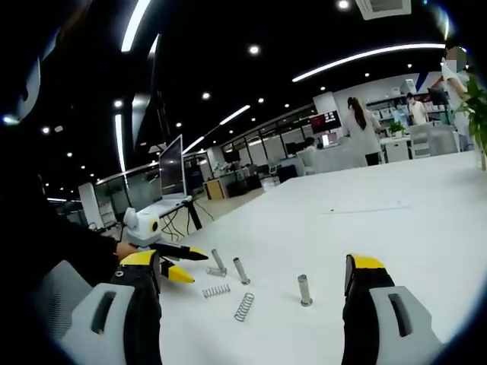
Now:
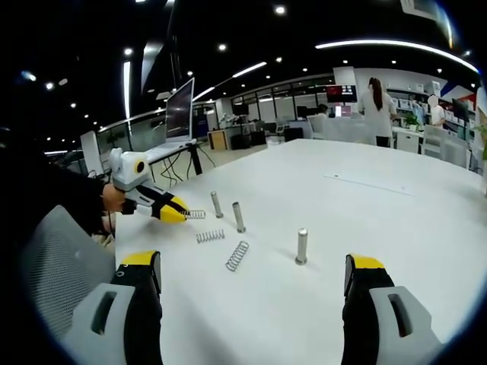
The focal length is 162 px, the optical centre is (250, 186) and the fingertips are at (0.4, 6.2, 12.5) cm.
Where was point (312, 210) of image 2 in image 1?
[311, 251]
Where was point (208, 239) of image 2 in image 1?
[215, 294]
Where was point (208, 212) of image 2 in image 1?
[211, 268]
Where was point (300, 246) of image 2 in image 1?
[302, 291]
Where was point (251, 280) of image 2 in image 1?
[260, 327]
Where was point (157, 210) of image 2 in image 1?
[166, 268]
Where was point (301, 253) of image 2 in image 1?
[305, 296]
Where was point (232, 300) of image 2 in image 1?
[244, 347]
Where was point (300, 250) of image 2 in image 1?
[303, 294]
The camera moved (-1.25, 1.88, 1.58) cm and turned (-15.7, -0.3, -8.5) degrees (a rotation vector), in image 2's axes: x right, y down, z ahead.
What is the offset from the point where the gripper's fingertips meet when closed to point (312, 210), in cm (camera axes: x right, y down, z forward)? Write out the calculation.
Match in image 1: (311, 251)
Lens distortion: too large to triangulate
Depth ≈ 31.1 cm
Right of the camera ≈ 12.8 cm
Down from the camera ≈ 4.9 cm
Offset = (right, down, depth) - fingertips = (12.8, 4.9, 31.1) - (0.4, 6.2, 12.5) = (12.4, -1.3, 18.6) cm
Between the fingers? no
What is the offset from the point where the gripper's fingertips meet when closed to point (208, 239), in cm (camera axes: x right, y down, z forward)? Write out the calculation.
Match in image 1: (215, 294)
Lens distortion: too large to triangulate
Depth ≈ 27.8 cm
Right of the camera ≈ -7.5 cm
Down from the camera ≈ 9.7 cm
Offset = (right, down, depth) - fingertips = (-7.5, 9.7, 27.8) - (0.4, 6.2, 12.5) = (-7.9, 3.5, 15.3) cm
Between the fingers? no
